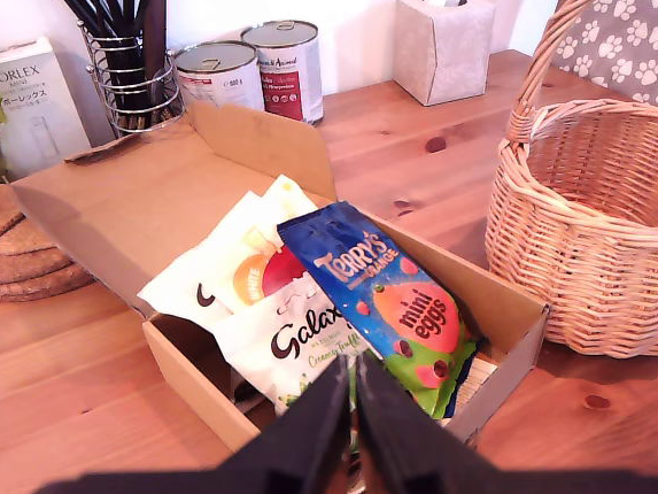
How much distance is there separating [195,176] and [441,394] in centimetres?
33.8

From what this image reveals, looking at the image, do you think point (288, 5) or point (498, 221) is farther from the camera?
point (288, 5)

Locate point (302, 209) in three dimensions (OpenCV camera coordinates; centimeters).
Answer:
(-2.1, -3.0, 41.8)

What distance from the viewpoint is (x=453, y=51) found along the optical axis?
718 millimetres

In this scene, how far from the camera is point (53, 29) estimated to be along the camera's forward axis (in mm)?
598

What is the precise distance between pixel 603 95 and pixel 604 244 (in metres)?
0.56

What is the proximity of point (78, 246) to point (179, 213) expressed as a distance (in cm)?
9.0

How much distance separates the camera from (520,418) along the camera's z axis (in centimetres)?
35.5

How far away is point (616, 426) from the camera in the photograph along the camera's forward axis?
34.6cm

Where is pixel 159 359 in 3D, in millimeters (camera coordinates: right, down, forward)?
(-121, 80, 372)

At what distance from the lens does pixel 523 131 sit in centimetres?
39.8

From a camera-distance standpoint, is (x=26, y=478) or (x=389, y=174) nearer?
(x=26, y=478)

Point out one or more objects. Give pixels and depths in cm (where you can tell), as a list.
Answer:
- grey carton (28,101): 57.8 cm
- wire utensil holder (132,85)
- tissue box (443,47): 71.1 cm
- blue bag (388,301): 35.6 cm
- white bag (292,348): 34.2 cm
- cream-and-red bag (250,263): 37.6 cm

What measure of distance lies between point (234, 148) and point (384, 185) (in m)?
0.17

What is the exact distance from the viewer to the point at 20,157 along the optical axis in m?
0.61

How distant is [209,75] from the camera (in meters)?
0.60

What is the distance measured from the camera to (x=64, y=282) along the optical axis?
478mm

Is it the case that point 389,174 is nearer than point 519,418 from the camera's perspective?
No
